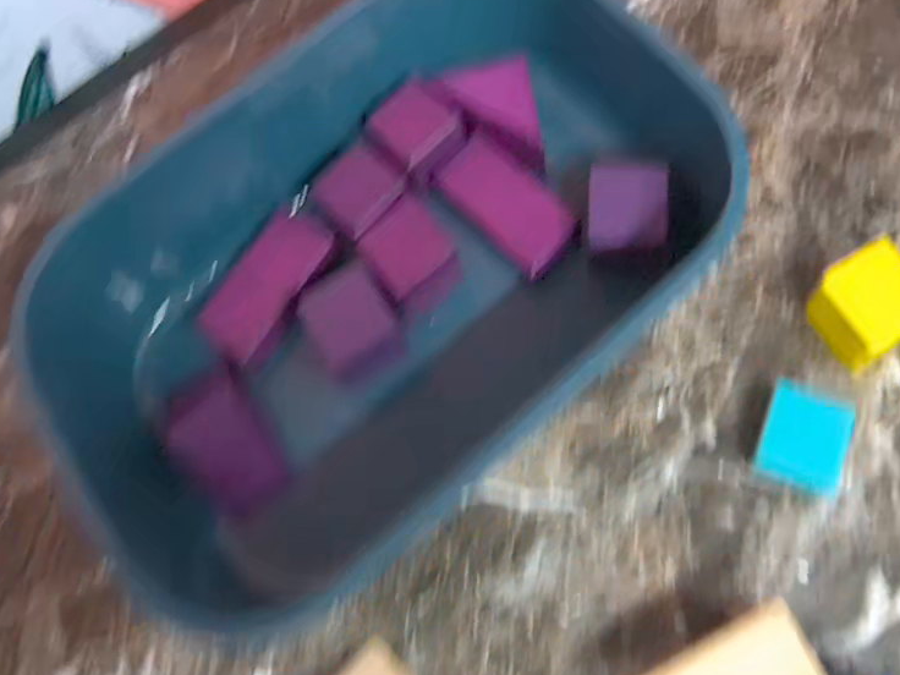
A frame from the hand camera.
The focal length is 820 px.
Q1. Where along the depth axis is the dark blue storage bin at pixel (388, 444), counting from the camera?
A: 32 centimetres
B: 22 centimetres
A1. A

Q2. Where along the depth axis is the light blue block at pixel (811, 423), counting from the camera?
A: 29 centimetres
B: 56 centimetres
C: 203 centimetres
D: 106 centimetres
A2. A

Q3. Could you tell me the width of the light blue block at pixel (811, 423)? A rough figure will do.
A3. 3 centimetres

